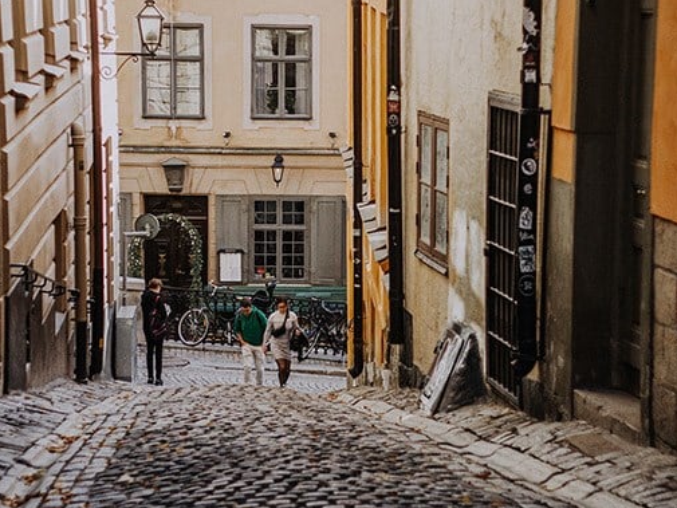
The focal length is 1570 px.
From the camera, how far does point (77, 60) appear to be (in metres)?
18.3

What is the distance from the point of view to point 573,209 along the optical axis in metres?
10.1

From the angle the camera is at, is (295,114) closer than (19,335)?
No

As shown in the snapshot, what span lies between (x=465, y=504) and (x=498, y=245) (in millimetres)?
4370

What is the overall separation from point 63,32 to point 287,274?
14.1m

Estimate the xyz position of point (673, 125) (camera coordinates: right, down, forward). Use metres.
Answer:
(1.81, -0.69, 8.46)

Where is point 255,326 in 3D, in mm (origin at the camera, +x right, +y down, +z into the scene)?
(-1146, 997, 21636)

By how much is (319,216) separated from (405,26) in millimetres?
14197

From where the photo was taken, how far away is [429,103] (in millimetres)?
14799

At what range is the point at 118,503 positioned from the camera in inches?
324

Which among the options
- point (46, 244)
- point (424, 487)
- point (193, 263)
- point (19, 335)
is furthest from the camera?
point (193, 263)

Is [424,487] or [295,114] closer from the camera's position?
[424,487]

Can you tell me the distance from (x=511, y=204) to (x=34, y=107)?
15.9 feet

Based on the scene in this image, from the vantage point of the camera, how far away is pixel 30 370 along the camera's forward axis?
527 inches

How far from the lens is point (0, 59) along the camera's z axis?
472 inches

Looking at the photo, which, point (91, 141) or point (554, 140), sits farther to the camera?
point (91, 141)

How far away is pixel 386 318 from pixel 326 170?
12552 millimetres

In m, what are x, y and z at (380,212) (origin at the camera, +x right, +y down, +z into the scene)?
(0.48, -0.48, 18.14)

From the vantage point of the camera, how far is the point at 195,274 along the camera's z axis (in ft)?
95.9

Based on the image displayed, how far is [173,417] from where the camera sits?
12286 mm

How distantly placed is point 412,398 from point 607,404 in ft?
15.6

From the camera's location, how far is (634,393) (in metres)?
10.0

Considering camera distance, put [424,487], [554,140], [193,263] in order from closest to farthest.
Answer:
[424,487] < [554,140] < [193,263]
